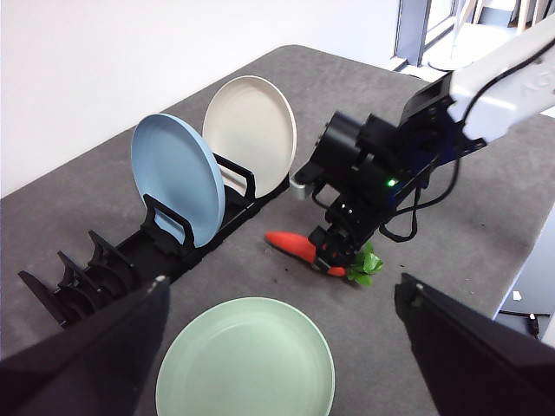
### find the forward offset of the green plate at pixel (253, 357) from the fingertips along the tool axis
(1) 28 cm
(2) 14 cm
(1)

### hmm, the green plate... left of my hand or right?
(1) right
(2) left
(2)

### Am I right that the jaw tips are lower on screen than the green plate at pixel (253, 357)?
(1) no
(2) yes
(1)

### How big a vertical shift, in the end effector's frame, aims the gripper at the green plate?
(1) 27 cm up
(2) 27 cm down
(2)

